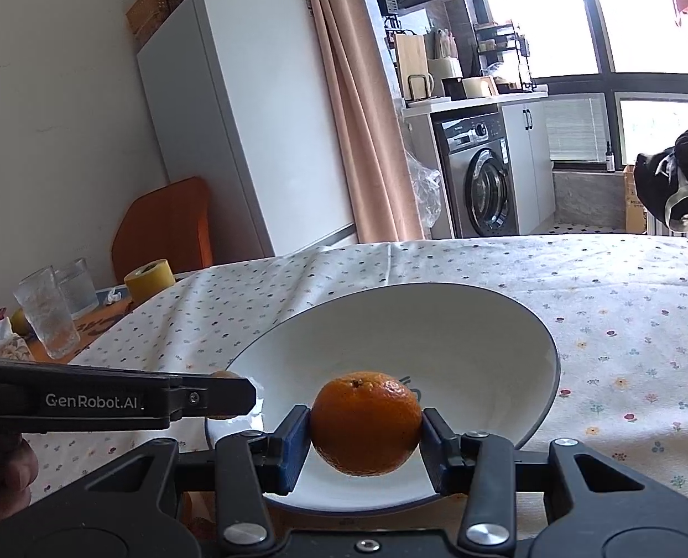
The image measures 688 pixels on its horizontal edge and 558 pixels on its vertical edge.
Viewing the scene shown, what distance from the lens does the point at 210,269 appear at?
2.209 feet

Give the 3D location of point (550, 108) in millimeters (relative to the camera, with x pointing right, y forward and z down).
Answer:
(1376, 2395, -1204)

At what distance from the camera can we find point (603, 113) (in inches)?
84.43

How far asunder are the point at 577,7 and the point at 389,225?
2.188m

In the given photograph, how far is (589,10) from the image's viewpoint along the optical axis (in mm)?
1850

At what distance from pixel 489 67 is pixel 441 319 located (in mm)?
2817

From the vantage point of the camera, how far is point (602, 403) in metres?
0.196

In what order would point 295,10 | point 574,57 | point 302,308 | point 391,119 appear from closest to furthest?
point 302,308 → point 295,10 → point 391,119 → point 574,57

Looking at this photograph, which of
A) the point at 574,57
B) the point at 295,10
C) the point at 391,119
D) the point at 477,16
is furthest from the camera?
the point at 477,16

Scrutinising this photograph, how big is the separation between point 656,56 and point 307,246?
7.883ft

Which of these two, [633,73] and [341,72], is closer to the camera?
[341,72]

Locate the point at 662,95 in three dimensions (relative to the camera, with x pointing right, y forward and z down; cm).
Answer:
(189.7, 176.1, -118.8)

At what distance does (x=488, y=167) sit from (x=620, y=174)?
1.068 m

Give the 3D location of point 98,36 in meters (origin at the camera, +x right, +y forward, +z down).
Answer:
(-0.916, 1.129, -0.921)

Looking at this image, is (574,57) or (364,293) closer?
(364,293)

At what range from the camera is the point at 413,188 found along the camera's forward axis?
1.396 metres

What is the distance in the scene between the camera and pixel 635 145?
81.90 inches

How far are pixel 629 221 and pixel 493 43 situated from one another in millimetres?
1475

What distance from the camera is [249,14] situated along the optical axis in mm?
989

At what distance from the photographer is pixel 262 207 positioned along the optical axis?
1105 millimetres

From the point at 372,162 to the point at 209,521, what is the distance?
1.224 metres

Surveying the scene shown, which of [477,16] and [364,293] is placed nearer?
[364,293]

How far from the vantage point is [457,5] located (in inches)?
93.98
